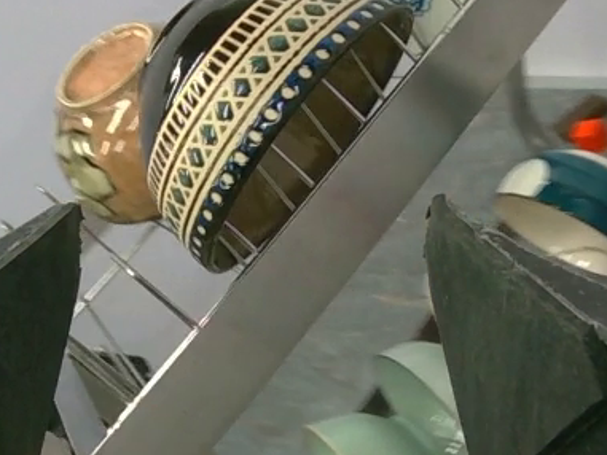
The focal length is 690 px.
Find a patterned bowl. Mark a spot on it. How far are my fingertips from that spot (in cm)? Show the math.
Where the fingertips would meet: at (252, 216), depth ≈ 15.0 cm
Patterned bowl: at (284, 40), depth ≈ 19.5 cm
Forward = object depth − fingertip depth = 19.5 − 15.0 = 4.5 cm
Right of the fingertips ≈ 0.9 cm
Down from the fingertips ≈ -4.5 cm
Distance = √(forward² + right² + down²) = √(4.5² + 0.9² + (-4.5)²) = 6.4 cm
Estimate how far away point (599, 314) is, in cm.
8.5
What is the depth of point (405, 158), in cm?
23.5
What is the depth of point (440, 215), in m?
0.14
